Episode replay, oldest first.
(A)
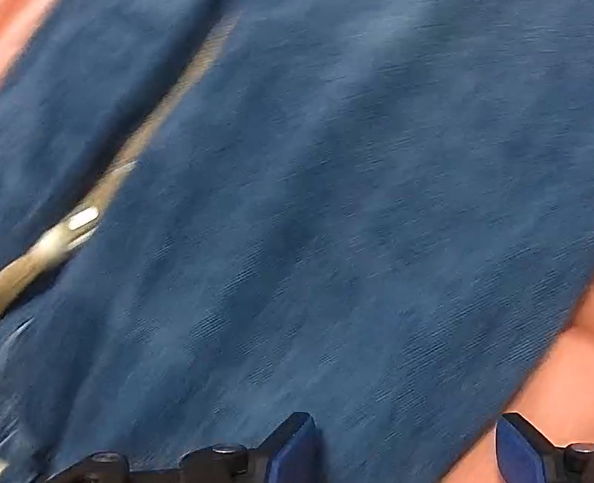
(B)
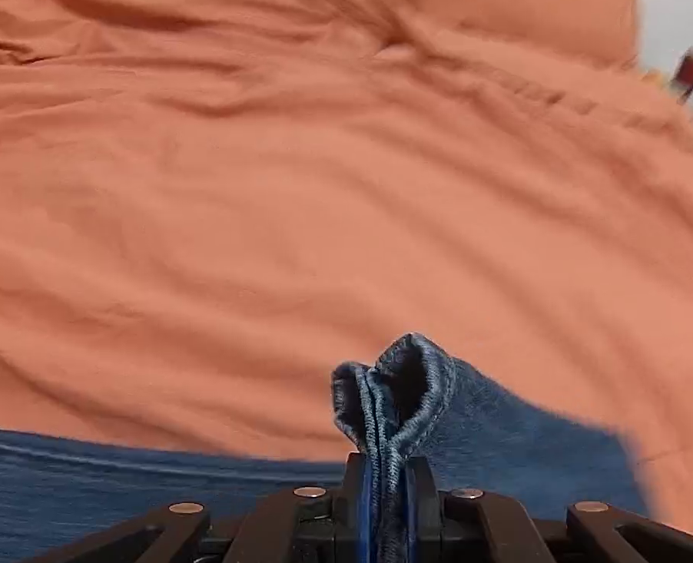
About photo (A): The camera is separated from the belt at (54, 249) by 238 mm.
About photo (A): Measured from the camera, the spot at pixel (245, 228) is 199 mm away.
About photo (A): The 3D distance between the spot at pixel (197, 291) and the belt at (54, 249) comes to 89 mm.
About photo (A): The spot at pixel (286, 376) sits 179 mm from the camera.
